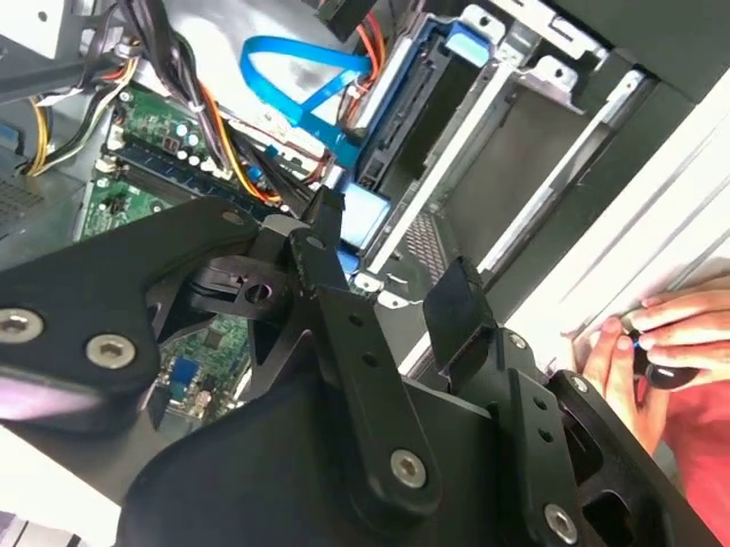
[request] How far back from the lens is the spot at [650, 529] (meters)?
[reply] 0.087 m.
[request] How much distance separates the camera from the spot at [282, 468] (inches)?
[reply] 2.5 in.
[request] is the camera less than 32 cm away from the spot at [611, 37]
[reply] Yes.
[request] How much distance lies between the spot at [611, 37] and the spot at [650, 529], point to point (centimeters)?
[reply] 15.1 cm.
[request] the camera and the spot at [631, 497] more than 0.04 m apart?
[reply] Yes.
